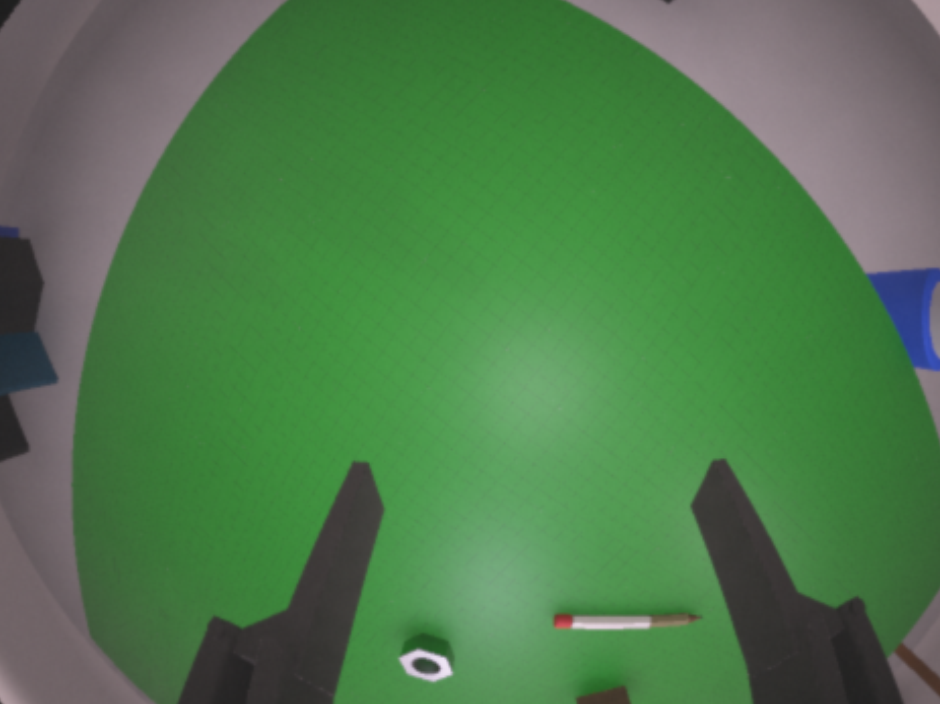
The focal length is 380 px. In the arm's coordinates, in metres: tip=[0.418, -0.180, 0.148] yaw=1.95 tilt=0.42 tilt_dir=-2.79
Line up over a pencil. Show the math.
Pencil: pixel (622, 621)
Spot straight below the gripper: (527, 418)
Gap right in the picture: about 0.066 m
Gap up in the picture: about -0.138 m
Picture right, in the arm's axes = (cos(yaw), sin(yaw)) = (cos(1.95), sin(1.95)) = (-0.370, 0.929)
Picture up, in the arm's axes = (-sin(yaw), cos(yaw)) = (-0.929, -0.370)
Move = gap right * picture right + gap up * picture up = 0.066 * (-0.370, 0.929) + (-0.138) * (-0.929, -0.370) = (0.104, 0.112) m
Target = tip + move = (0.418, -0.180) + (0.104, 0.112) = (0.522, -0.068) m
Distance to move = sqrt(0.104^2 + 0.112^2) = 0.153 m
Lined up to begin with (within 0.02 m)? 0.153 >= 0.02, so no
